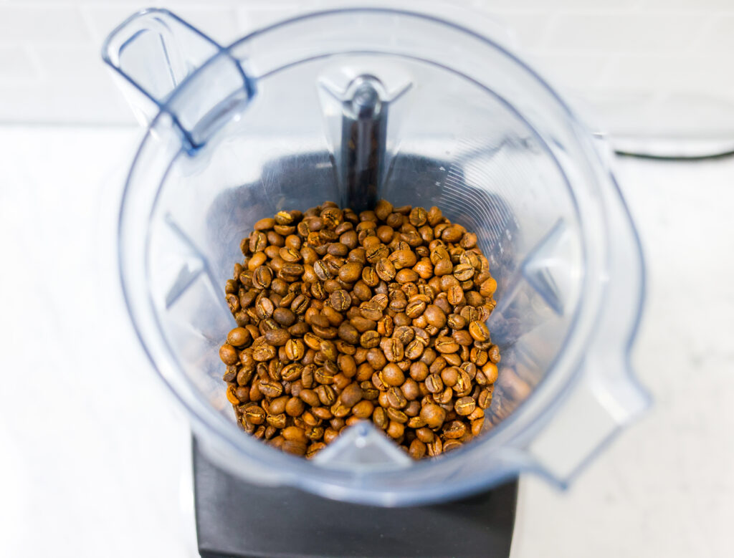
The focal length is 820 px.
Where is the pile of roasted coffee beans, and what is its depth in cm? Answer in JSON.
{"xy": [360, 328], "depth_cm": 32.5}
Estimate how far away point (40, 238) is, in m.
0.417
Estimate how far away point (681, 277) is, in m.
0.418
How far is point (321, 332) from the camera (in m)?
0.323
